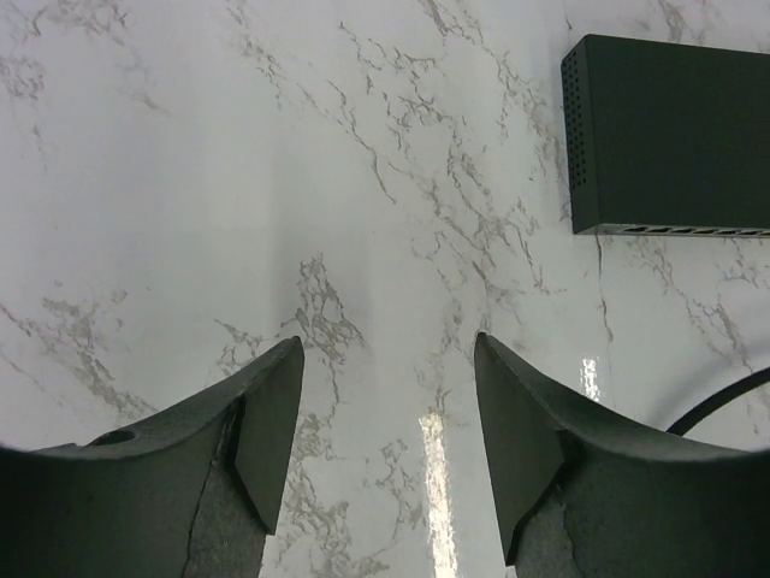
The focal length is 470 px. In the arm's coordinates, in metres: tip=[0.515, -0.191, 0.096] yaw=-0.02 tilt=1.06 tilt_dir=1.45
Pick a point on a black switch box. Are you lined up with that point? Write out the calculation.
Black switch box: pixel (667, 121)
Spot straight below the gripper: (358, 357)
Gap right in the picture: about 0.156 m
Gap up in the picture: about 0.121 m
Picture right, in the arm's axes = (cos(yaw), sin(yaw)) = (cos(-0.02), sin(-0.02)) = (1.000, -0.020)
Picture up, in the arm's axes = (-sin(yaw), cos(yaw)) = (0.020, 1.000)
Move = gap right * picture right + gap up * picture up = 0.156 * (1.000, -0.020) + 0.121 * (0.020, 1.000) = (0.158, 0.118) m
Target = tip + move = (0.515, -0.191) + (0.158, 0.118) = (0.673, -0.073) m
Length of the move = sqrt(0.158^2 + 0.118^2) = 0.197 m
Lined up (within 0.02 m)? 0.197 >= 0.02, so no
